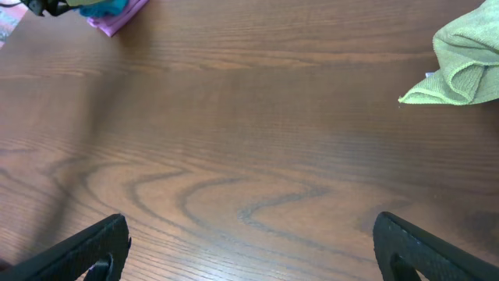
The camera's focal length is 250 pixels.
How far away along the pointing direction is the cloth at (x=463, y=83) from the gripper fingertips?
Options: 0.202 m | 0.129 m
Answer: 0.202 m
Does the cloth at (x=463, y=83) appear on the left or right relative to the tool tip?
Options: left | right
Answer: right
